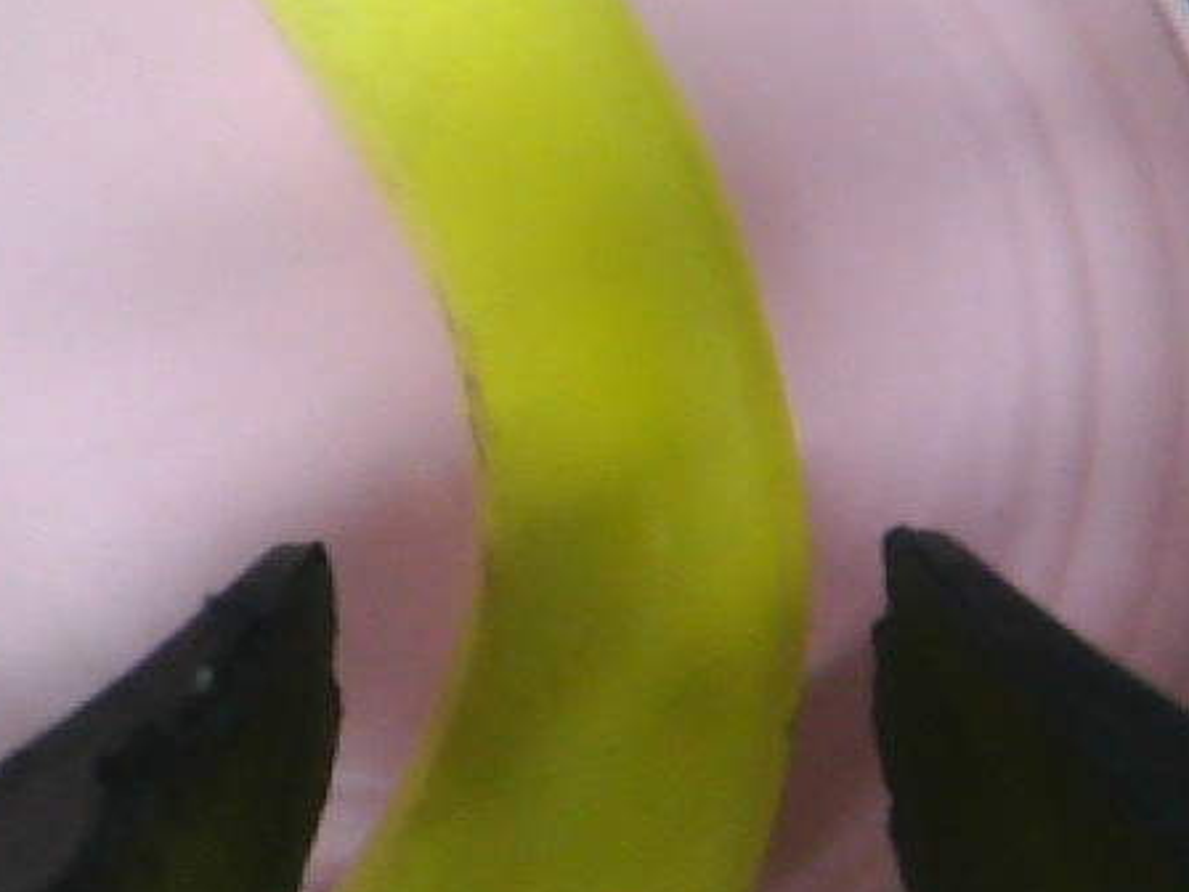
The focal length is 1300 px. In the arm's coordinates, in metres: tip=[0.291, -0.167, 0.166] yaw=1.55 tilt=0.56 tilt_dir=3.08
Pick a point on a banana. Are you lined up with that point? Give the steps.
Banana: pixel (566, 850)
Going straight down, the gripper lands at: (583, 673)
Gap right in the picture ≈ -0.001 m
Gap up in the picture ≈ -0.018 m
Picture right, in the arm's axes = (cos(yaw), sin(yaw)) = (cos(1.55), sin(1.55)) = (0.021, 1.000)
Picture up, in the arm's axes = (-sin(yaw), cos(yaw)) = (-1.000, 0.021)
Move = gap right × picture right + gap up × picture up = -0.001 × (0.021, 1.000) + (-0.018) × (-1.000, 0.021) = (0.018, -0.001) m
New position = tip + move = (0.291, -0.167) + (0.018, -0.001) = (0.309, -0.168) m
Distance to move = √(0.018² + (-0.001)²) = 0.018 m
Lined up (within 0.02 m)? 0.018 < 0.02, so yes
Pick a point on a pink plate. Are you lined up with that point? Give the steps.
Pink plate: pixel (96, 335)
Going straight down, the gripper lands at: (583, 673)
Gap right in the picture ≈ -0.063 m
Gap up in the picture ≈ 0.040 m
Picture right, in the arm's axes = (cos(yaw), sin(yaw)) = (cos(1.55), sin(1.55)) = (0.021, 1.000)
Picture up, in the arm's axes = (-sin(yaw), cos(yaw)) = (-1.000, 0.021)
Move = gap right × picture right + gap up × picture up = -0.063 × (0.021, 1.000) + 0.040 × (-1.000, 0.021) = (-0.041, -0.062) m
New position = tip + move = (0.291, -0.167) + (-0.041, -0.062) = (0.250, -0.229) m
Distance to move = √((-0.041)² + (-0.062)²) = 0.074 m
Lined up (within 0.02 m)? 0.074 ≥ 0.02, so no
